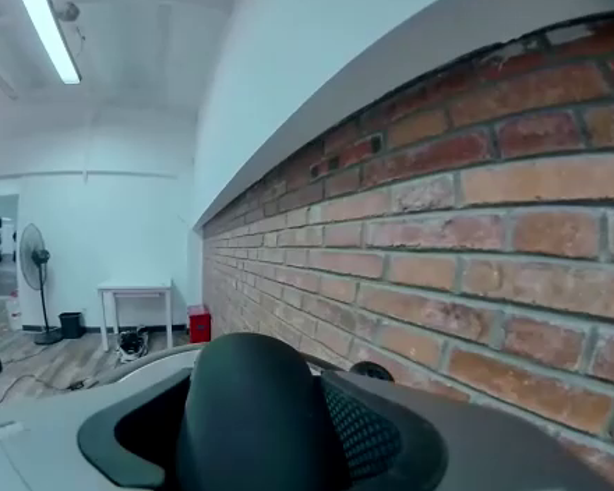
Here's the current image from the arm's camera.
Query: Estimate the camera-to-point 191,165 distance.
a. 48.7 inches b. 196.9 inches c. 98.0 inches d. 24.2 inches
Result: c.
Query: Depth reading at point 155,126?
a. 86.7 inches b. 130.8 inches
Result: a.
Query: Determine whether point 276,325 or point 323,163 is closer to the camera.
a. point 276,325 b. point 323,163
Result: b.
